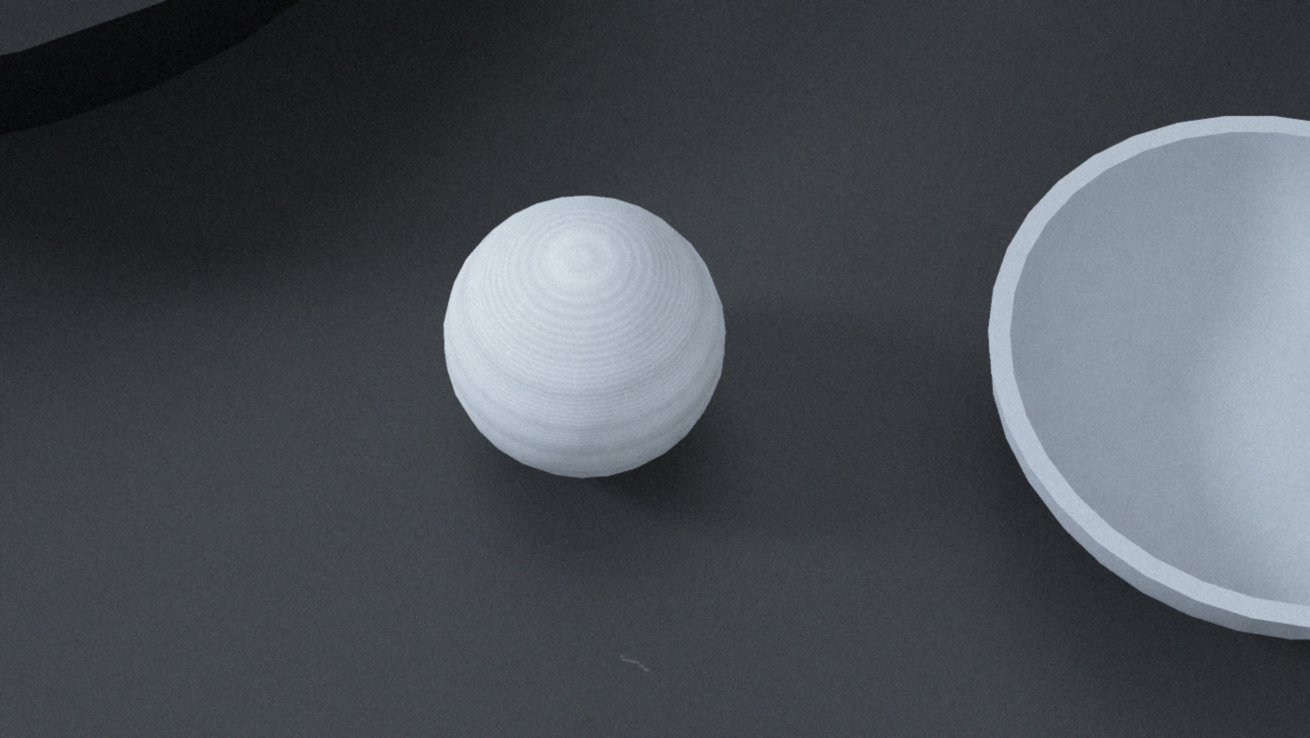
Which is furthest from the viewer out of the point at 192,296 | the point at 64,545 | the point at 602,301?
the point at 192,296

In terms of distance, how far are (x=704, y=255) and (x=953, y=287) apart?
1.53 inches

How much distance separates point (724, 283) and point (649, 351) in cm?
4.9

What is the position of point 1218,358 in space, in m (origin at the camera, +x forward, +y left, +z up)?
(0.340, -0.084, 0.002)

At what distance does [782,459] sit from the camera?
1.101 ft

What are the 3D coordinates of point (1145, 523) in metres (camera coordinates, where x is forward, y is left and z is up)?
(0.324, -0.070, -0.022)

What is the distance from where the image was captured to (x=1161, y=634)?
32.1 centimetres

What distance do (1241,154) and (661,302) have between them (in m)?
0.095

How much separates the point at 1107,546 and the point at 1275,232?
72mm

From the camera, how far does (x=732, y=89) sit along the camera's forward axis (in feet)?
1.221

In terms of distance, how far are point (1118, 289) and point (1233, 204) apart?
0.022 m

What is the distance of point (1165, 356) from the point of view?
340 millimetres

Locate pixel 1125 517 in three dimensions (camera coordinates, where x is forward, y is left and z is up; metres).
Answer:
(0.324, -0.067, -0.021)

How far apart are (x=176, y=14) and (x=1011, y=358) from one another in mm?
131

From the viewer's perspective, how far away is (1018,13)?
14.99 inches

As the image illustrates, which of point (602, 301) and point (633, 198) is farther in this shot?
point (633, 198)

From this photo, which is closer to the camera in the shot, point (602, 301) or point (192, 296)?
point (602, 301)

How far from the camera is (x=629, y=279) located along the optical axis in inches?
12.04

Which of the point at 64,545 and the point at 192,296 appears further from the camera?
the point at 192,296

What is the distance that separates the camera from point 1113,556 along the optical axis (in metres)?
0.301

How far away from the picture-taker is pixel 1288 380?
33.8 centimetres

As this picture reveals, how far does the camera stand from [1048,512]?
0.331 metres

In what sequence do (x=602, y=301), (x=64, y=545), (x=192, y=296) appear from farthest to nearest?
(x=192, y=296) > (x=64, y=545) > (x=602, y=301)
